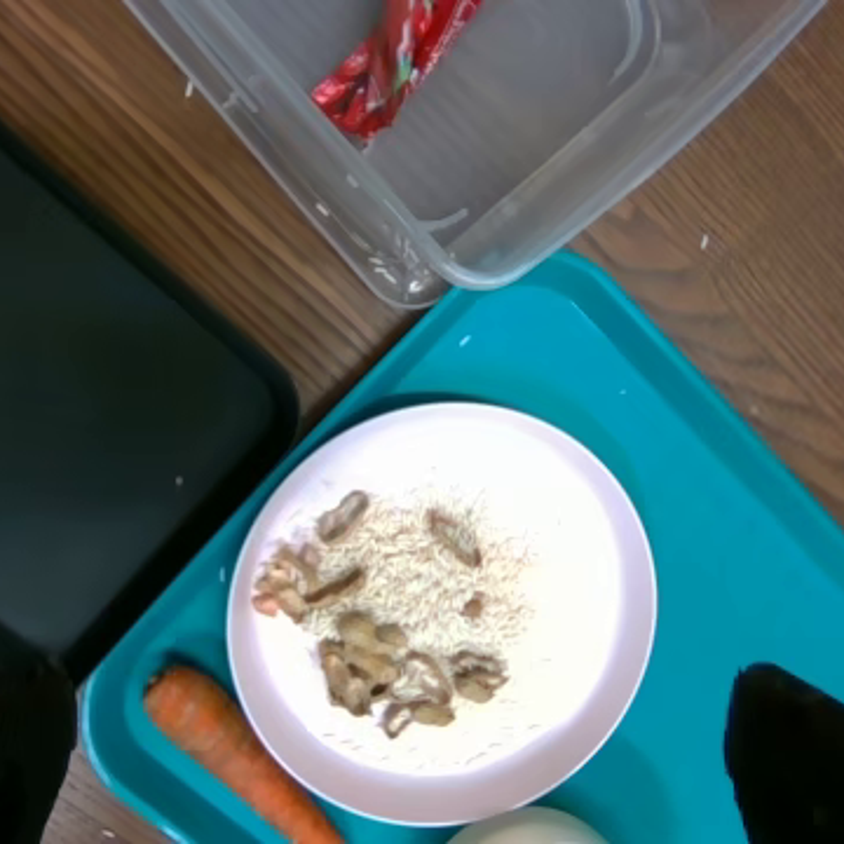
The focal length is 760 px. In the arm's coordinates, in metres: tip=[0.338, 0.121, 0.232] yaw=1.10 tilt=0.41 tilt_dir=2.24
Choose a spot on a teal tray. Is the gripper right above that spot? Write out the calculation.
Teal tray: at (545, 348)
Spot straight below the gripper: (304, 460)
Offset right in the image ≈ 0.107 m
Offset up in the image ≈ 0.048 m
Image right, in the arm's axes = (cos(yaw), sin(yaw)) = (cos(1.10), sin(1.10)) = (0.454, 0.891)
Image up, in the arm's axes = (-sin(yaw), cos(yaw)) = (-0.891, 0.454)
Move = offset right * image right + offset up * image up = 0.107 * (0.454, 0.891) + 0.048 * (-0.891, 0.454) = (0.006, 0.117) m
Target = tip + move = (0.338, 0.121) + (0.006, 0.117) = (0.344, 0.238) m
Length of the move = sqrt(0.006^2 + 0.117^2) = 0.117 m
Lined up (within 0.02 m)? 0.117 >= 0.02, so no
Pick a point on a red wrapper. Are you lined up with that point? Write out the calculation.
Red wrapper: at (362, 94)
Spot straight below the gripper: (304, 460)
Offset right in the image ≈ 0.023 m
Offset up in the image ≈ 0.146 m
Image right, in the arm's axes = (cos(yaw), sin(yaw)) = (cos(1.10), sin(1.10)) = (0.454, 0.891)
Image up, in the arm's axes = (-sin(yaw), cos(yaw)) = (-0.891, 0.454)
Move = offset right * image right + offset up * image up = 0.023 * (0.454, 0.891) + 0.146 * (-0.891, 0.454) = (-0.120, 0.087) m
Target = tip + move = (0.338, 0.121) + (-0.120, 0.087) = (0.218, 0.208) m
Length of the move = sqrt((-0.120)^2 + 0.087^2) = 0.148 m
Lined up (within 0.02 m)? 0.148 >= 0.02, so no
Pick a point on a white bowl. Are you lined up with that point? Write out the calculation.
White bowl: at (481, 453)
Spot straight below the gripper: (304, 460)
Offset right in the image ≈ 0.077 m
Offset up in the image ≈ 0.001 m
Image right, in the arm's axes = (cos(yaw), sin(yaw)) = (cos(1.10), sin(1.10)) = (0.454, 0.891)
Image up, in the arm's axes = (-sin(yaw), cos(yaw)) = (-0.891, 0.454)
Move = offset right * image right + offset up * image up = 0.077 * (0.454, 0.891) + 0.001 * (-0.891, 0.454) = (0.034, 0.069) m
Target = tip + move = (0.338, 0.121) + (0.034, 0.069) = (0.372, 0.190) m
Length of the move = sqrt(0.034^2 + 0.069^2) = 0.077 m
Lined up (within 0.02 m)? 0.077 >= 0.02, so no
